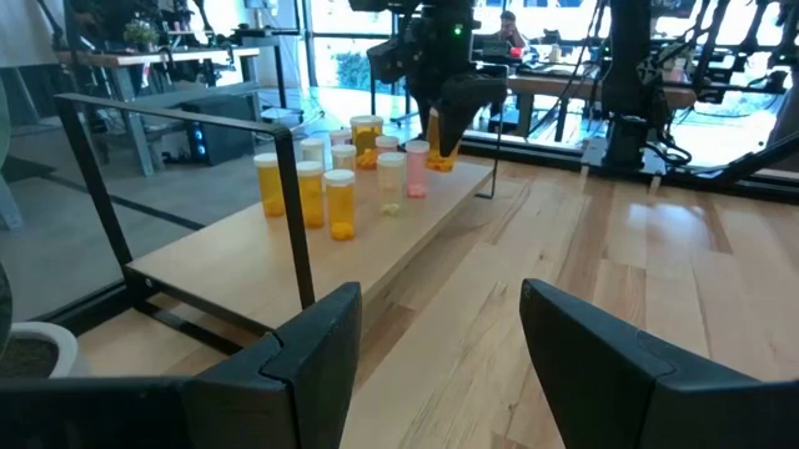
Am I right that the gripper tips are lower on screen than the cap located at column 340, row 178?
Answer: Yes.
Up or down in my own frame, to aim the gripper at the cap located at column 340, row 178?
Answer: Down.
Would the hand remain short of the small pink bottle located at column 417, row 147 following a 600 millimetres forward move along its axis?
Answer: No.
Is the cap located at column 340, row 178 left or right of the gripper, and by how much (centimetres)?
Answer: Left: 6.8 centimetres.
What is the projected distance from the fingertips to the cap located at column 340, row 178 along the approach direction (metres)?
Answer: 0.264 metres.
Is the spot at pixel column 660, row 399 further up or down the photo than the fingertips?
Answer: Down.
